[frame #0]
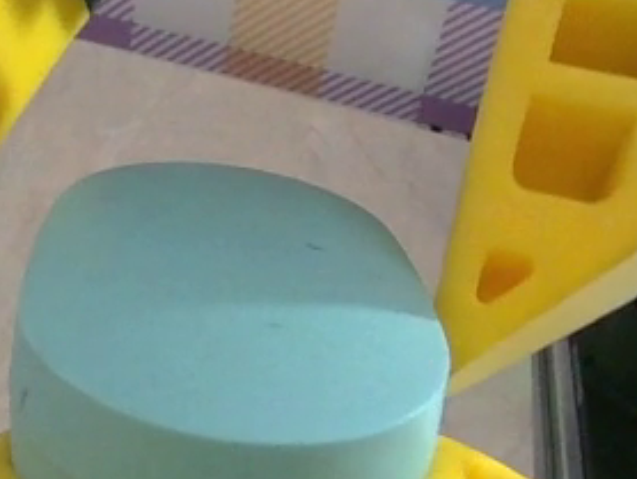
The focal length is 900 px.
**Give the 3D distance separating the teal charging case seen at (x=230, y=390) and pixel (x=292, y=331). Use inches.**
0.4 inches

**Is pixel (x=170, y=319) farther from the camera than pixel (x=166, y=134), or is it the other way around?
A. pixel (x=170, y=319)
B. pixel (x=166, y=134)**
B. pixel (x=166, y=134)

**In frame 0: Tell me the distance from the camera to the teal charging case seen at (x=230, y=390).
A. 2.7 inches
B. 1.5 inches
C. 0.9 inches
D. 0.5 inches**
A. 2.7 inches

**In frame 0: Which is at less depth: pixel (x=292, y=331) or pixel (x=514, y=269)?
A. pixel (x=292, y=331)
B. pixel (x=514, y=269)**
A. pixel (x=292, y=331)

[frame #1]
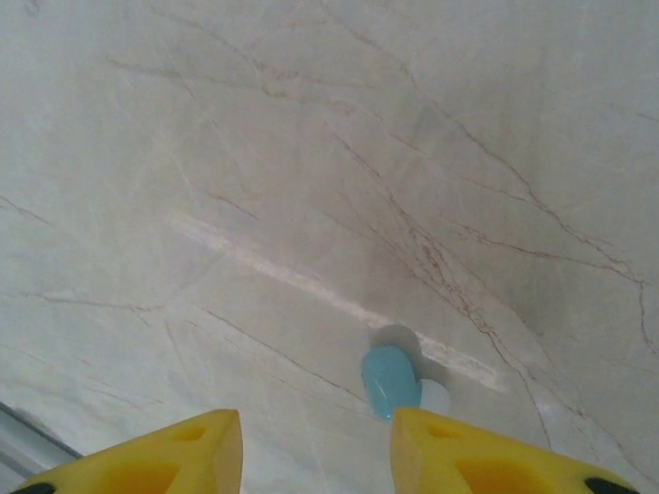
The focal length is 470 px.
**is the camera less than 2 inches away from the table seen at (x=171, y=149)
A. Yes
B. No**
B. No

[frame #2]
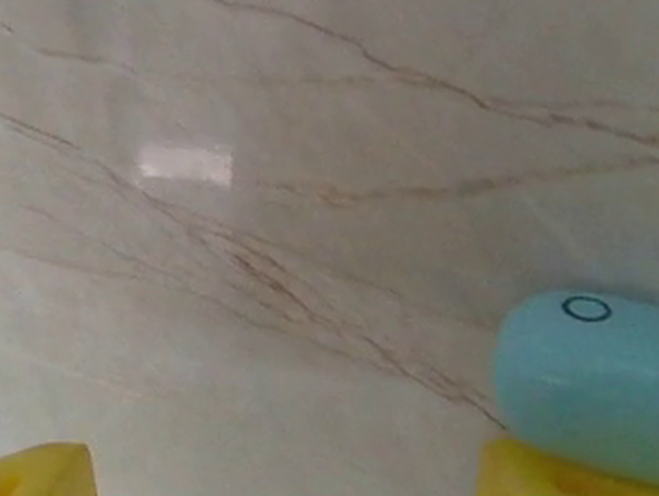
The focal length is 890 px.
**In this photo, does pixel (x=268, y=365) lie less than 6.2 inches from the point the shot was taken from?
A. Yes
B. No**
A. Yes

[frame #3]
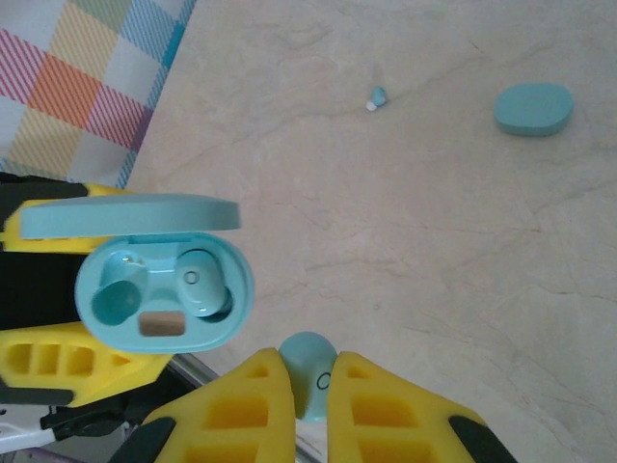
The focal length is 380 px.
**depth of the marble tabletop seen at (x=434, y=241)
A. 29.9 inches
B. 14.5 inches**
B. 14.5 inches

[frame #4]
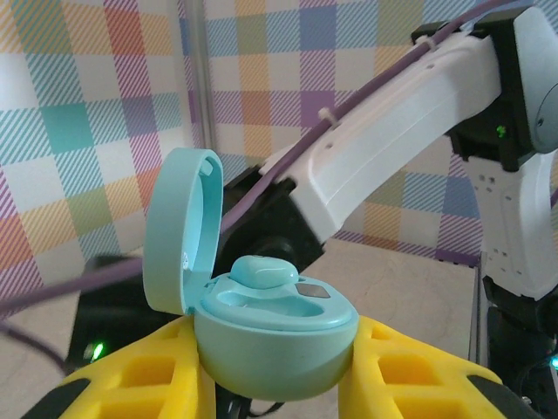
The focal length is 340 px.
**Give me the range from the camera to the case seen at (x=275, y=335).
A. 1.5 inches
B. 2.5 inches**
B. 2.5 inches

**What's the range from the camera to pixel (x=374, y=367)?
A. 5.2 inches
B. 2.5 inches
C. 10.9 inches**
B. 2.5 inches

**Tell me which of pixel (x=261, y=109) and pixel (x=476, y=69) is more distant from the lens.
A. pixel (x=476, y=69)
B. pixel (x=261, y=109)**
B. pixel (x=261, y=109)

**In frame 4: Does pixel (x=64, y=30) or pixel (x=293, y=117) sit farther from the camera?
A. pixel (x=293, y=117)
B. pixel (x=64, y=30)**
A. pixel (x=293, y=117)

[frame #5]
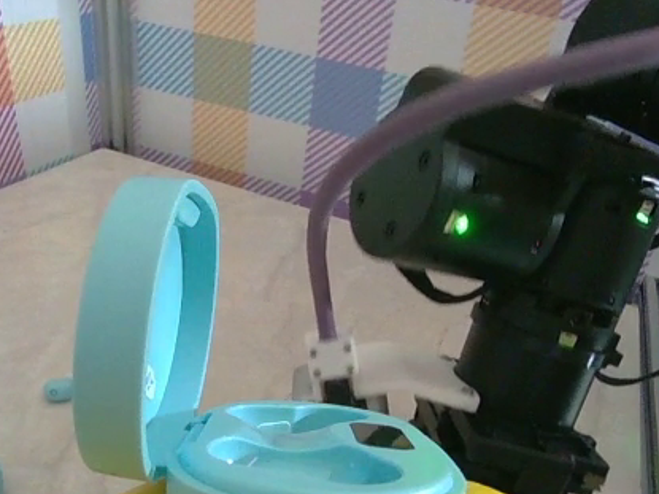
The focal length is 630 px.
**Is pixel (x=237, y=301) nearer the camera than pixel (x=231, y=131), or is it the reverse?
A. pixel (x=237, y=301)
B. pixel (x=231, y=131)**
A. pixel (x=237, y=301)

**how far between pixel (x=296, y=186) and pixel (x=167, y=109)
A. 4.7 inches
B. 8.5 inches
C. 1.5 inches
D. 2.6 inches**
B. 8.5 inches

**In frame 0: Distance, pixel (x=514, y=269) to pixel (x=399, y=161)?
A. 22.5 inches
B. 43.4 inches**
A. 22.5 inches

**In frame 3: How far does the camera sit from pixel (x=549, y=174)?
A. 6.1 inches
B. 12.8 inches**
B. 12.8 inches

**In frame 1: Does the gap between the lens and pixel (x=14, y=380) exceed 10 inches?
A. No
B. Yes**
A. No

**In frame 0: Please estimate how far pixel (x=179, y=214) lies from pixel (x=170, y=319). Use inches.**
0.7 inches

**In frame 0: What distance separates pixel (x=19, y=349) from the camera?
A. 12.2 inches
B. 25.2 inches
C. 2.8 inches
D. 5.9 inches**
C. 2.8 inches

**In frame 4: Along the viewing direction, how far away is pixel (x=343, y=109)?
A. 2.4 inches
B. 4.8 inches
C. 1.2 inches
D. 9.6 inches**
D. 9.6 inches

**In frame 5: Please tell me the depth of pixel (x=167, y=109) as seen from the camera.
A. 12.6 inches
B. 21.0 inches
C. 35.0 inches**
C. 35.0 inches

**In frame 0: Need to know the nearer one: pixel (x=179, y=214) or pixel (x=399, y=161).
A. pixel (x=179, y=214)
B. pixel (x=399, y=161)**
A. pixel (x=179, y=214)

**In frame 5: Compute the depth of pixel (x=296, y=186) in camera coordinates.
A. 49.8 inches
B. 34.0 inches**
B. 34.0 inches

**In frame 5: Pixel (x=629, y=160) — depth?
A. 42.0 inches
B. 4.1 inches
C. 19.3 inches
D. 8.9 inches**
D. 8.9 inches

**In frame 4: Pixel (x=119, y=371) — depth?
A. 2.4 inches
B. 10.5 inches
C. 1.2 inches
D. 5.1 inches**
A. 2.4 inches

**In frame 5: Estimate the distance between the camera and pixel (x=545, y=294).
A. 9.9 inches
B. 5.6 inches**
A. 9.9 inches

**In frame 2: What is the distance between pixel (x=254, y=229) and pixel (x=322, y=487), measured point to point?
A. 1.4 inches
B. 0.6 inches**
A. 1.4 inches

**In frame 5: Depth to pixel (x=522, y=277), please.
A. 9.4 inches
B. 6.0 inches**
A. 9.4 inches

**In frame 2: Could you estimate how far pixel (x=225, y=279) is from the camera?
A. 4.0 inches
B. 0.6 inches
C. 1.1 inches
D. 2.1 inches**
A. 4.0 inches

